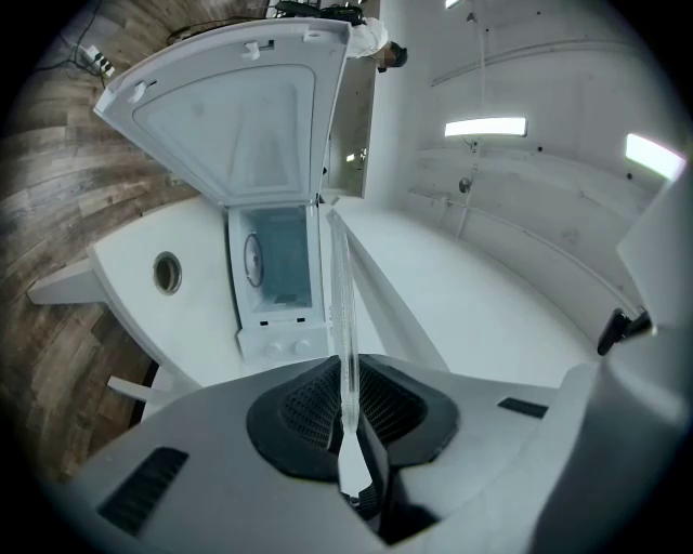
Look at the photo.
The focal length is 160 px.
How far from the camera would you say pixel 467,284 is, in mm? 1085 millimeters
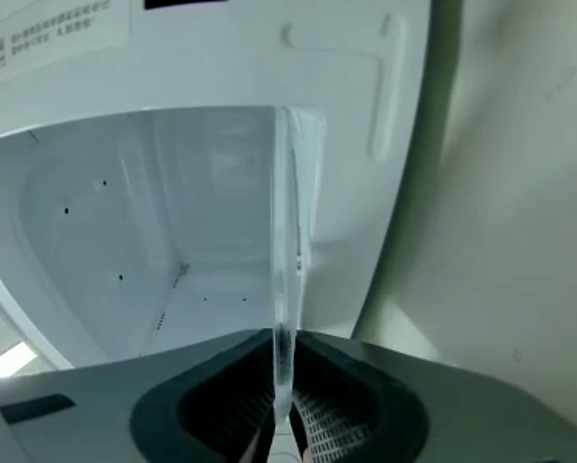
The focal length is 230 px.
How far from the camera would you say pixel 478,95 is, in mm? 74 millimeters
